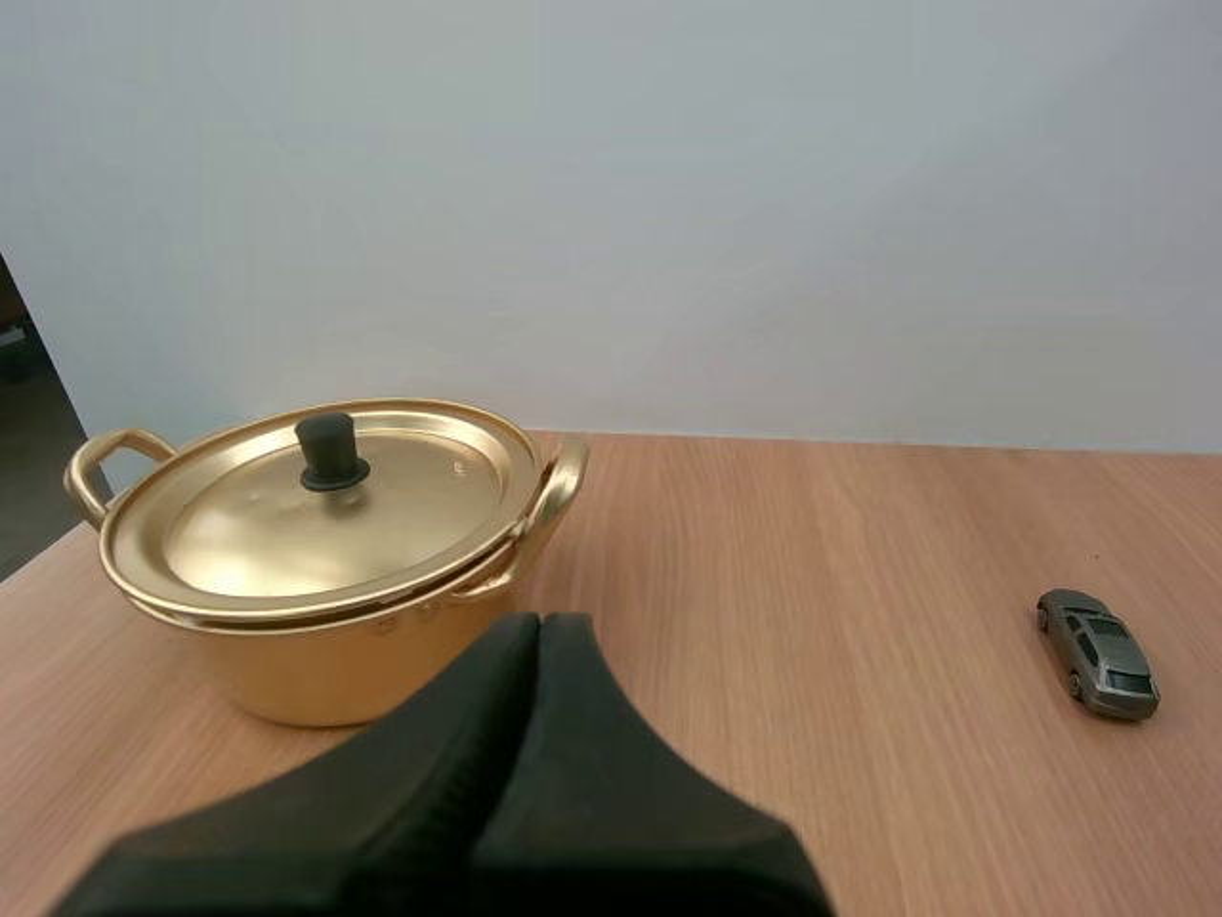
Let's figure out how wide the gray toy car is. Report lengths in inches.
1.1 in.

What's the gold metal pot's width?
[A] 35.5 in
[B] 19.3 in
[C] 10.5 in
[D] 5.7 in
[D] 5.7 in

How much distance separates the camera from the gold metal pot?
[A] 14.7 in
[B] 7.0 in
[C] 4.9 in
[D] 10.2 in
[D] 10.2 in

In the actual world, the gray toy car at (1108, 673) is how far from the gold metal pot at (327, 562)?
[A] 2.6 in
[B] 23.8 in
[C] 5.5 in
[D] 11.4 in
[D] 11.4 in

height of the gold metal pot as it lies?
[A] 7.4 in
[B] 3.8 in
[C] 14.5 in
[B] 3.8 in

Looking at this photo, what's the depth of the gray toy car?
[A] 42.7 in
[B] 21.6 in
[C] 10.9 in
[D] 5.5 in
[C] 10.9 in

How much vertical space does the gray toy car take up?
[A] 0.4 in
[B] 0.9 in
[B] 0.9 in

